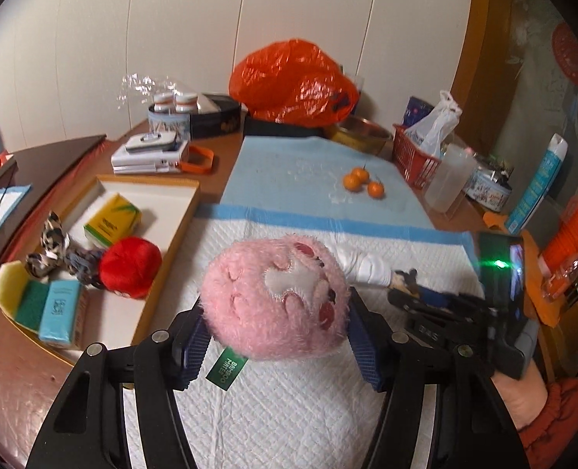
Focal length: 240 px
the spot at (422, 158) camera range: 457mm
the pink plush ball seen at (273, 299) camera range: 86mm
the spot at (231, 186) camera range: 388mm
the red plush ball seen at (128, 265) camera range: 190mm
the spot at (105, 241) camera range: 223mm
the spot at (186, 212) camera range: 283mm
